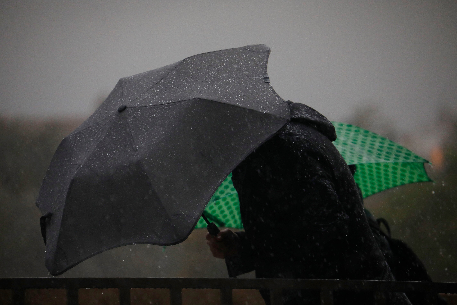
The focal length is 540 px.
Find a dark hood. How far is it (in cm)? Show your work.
Location: (311, 119)
Endpoints: (287, 102), (336, 135)
Apparent size = √((336 − 287)² + (135 − 102)²) = 59 px
Physical size ≈ 18.3 cm
Depth = focal length × physical size / apparent size = 540 × 18.3 / 59 = 167.5 cm
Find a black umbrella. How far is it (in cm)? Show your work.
Location: (155, 154)
Endpoints: (45, 242), (268, 54)
Apparent size = √((268 − 45)² + (242 − 54)²) = 292 px
Physical size ≈ 81.8 cm
Depth = focal length × physical size / apparent size = 540 × 81.8 / 292 = 151.3 cm
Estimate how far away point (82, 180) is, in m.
1.556
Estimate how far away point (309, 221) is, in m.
1.533
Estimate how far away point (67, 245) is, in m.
1.493
